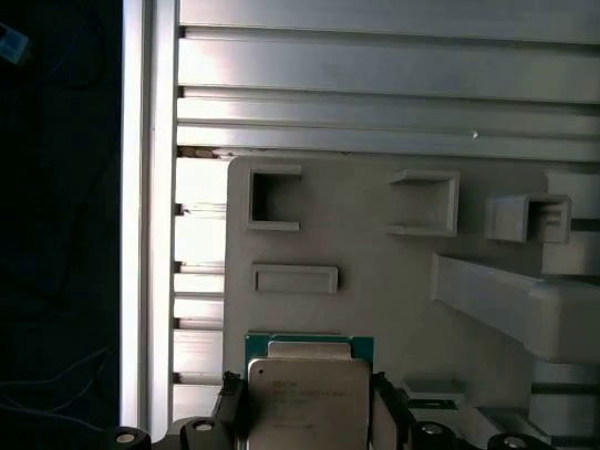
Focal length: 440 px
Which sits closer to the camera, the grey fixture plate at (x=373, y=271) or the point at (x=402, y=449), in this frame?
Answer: The point at (x=402, y=449) is closer to the camera.
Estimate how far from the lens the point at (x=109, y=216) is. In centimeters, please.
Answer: Around 110 cm.
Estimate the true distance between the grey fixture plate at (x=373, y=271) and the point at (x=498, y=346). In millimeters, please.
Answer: Roughly 104 mm in a straight line.
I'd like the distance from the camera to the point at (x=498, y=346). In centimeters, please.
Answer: The point at (x=498, y=346) sits about 31 cm away.
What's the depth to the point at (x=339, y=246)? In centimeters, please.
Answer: Approximately 30 cm.
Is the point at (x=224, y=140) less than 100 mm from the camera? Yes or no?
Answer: no
